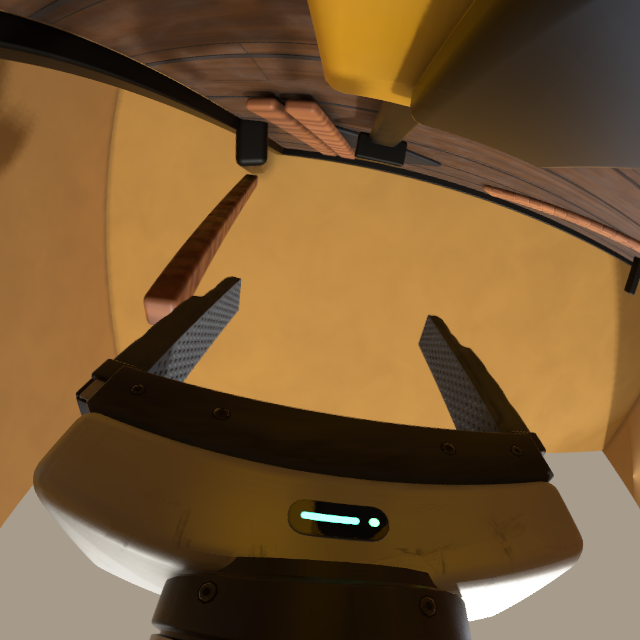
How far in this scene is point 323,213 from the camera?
1.400 metres

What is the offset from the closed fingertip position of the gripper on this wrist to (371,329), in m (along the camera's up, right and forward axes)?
(-0.056, 0.263, 1.408)

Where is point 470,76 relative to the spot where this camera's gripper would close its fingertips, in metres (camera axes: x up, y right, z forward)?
(0.043, 0.021, -0.165)

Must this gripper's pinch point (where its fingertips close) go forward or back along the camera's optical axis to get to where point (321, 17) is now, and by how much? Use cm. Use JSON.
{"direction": "back", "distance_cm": 15.8}

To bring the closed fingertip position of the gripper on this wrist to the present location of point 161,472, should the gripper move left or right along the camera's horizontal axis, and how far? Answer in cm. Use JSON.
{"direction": "left", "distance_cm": 4.0}

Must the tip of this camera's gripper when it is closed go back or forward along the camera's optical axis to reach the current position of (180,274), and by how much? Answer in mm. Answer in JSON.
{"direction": "forward", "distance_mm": 199}

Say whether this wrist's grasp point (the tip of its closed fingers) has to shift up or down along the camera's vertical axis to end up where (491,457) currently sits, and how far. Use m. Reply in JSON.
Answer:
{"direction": "down", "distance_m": 0.043}

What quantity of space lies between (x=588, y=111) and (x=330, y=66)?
0.084 meters

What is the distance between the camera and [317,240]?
4.771 feet

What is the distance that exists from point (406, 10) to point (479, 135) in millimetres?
52

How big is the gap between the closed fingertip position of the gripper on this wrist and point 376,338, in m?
1.460

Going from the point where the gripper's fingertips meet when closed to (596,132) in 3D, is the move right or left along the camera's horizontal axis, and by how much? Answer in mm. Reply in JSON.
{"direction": "right", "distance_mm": 51}

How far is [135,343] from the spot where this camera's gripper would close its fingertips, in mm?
131

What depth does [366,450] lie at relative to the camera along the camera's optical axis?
0.223ft

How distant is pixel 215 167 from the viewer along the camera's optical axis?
1340 millimetres

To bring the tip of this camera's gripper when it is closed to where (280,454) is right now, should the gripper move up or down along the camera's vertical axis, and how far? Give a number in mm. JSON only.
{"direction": "down", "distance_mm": 35}

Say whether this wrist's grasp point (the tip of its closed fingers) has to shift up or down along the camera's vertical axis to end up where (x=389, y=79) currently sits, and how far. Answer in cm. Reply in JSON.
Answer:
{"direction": "up", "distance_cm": 7.8}

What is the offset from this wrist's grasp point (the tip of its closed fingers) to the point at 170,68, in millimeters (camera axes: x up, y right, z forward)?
(321, -203, 65)

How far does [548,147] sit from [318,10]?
0.238 ft

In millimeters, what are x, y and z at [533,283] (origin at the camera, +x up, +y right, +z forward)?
(202, 1184, 1423)
